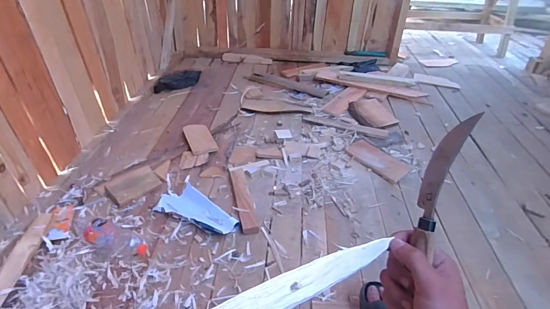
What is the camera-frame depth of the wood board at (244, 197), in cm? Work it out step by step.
Opposite edges: (235, 169), (252, 233)
Physical span parallel to the image plane ≈ 21.0 cm
Apparent span = √((252 - 235)² + (233 - 169)²) = 66 px
Focal length ≈ 350 px
Distance from the camera = focal length · physical span / apparent span = 350 · 21.0 / 66 = 111.4 cm
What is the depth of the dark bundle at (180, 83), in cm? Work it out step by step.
Opposite edges: (154, 85), (200, 76)
Physical span parallel to the image plane ≈ 24.1 cm
Apparent span = √((200 - 154)² + (85 - 76)²) = 47 px
Distance from the camera = focal length · physical span / apparent span = 350 · 24.1 / 47 = 179.5 cm
